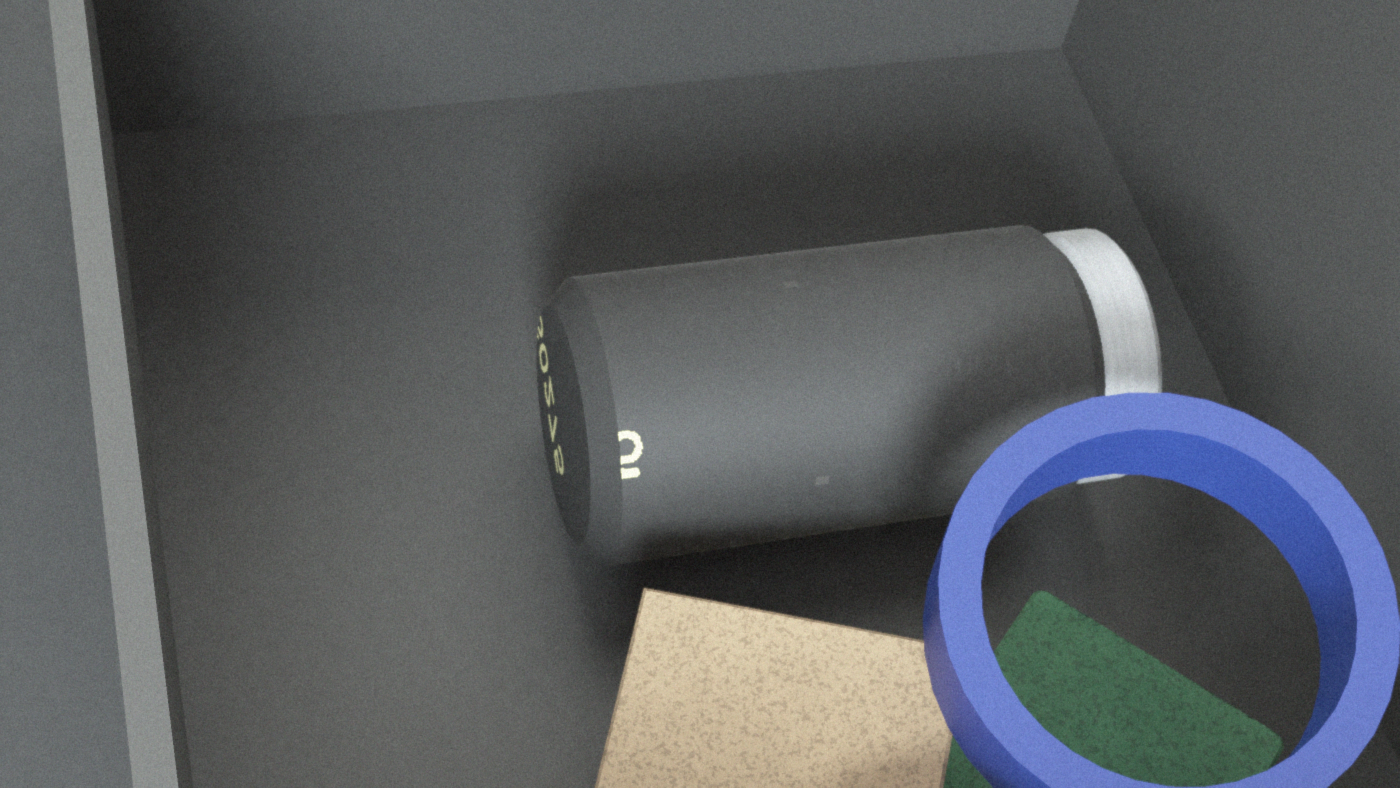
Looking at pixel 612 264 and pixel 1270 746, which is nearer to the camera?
pixel 1270 746

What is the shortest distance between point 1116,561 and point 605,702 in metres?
0.141

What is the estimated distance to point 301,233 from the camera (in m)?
0.563

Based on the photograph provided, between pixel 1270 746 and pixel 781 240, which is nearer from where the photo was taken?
pixel 1270 746

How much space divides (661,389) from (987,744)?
11.2 centimetres

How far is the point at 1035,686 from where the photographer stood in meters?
0.482

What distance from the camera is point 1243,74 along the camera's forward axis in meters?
0.543

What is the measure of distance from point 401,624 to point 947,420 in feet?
0.458

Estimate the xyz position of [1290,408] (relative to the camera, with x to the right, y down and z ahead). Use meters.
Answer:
(0.155, 0.004, 0.541)

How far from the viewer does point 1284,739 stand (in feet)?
1.681

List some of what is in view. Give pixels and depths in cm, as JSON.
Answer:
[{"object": "jar", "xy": [822, 382], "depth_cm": 47.6}]

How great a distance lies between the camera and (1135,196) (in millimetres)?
610

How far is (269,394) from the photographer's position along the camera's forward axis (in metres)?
0.532

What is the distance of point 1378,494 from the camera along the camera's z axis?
0.507 metres

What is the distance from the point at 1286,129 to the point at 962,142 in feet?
0.378

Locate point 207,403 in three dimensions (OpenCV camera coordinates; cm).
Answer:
(-12.6, 0.2, 52.7)

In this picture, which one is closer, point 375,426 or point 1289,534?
point 1289,534

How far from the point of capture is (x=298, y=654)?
490 millimetres
